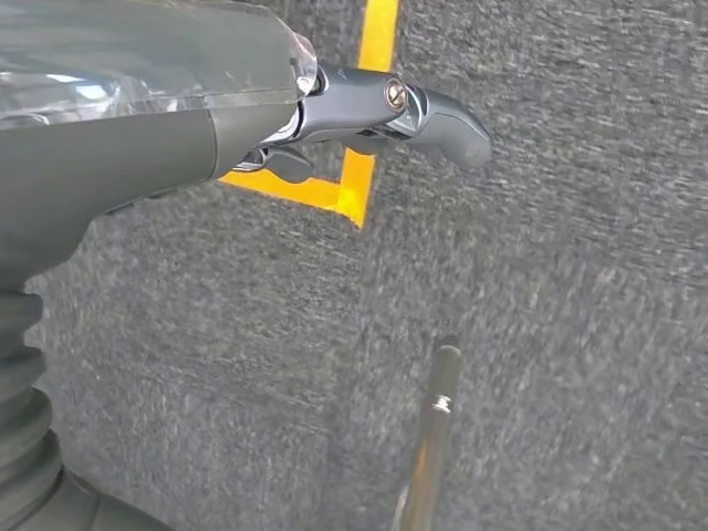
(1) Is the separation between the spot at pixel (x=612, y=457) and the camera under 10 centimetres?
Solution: no
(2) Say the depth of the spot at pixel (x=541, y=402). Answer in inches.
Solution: approx. 10.8 inches
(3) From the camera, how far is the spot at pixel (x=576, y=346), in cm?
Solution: approx. 25.6 centimetres
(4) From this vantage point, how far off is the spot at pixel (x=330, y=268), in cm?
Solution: approx. 28.6 centimetres
